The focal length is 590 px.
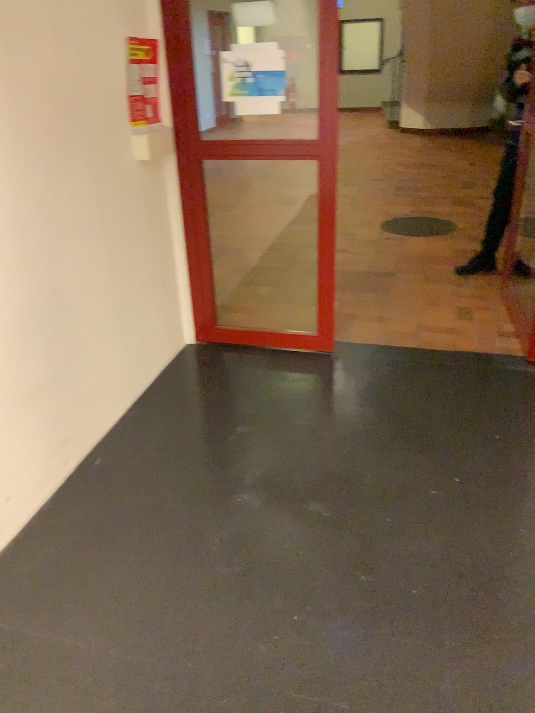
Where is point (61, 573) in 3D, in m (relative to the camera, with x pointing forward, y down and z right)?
(1.90, 0.72, -0.66)

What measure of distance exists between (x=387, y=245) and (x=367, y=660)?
12.5 feet

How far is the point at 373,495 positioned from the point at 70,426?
1.22 meters

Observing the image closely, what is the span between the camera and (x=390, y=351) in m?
3.22

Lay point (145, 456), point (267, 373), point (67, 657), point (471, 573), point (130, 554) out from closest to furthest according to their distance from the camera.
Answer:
point (67, 657)
point (471, 573)
point (130, 554)
point (145, 456)
point (267, 373)

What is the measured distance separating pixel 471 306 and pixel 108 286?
7.47 feet

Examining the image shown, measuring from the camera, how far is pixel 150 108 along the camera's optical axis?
2631 mm

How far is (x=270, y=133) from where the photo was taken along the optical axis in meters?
2.76

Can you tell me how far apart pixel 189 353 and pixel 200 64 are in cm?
146

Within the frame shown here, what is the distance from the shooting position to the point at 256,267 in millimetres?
4605

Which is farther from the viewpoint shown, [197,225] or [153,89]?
[197,225]

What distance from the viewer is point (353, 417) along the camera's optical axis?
2.65 metres

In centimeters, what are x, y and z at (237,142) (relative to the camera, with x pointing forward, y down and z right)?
(278, -97, -14)

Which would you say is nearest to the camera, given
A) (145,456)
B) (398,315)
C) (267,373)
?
(145,456)

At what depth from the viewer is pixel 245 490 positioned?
7.36 ft

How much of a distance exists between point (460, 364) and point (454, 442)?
27.9 inches

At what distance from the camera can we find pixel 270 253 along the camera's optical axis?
4918 mm

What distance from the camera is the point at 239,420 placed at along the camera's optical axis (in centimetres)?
267

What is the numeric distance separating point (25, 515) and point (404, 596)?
1.32m

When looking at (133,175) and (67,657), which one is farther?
(133,175)

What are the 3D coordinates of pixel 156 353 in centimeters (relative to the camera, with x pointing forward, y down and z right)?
(307, 3, -57)

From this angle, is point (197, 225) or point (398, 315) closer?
point (197, 225)

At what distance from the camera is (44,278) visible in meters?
2.11
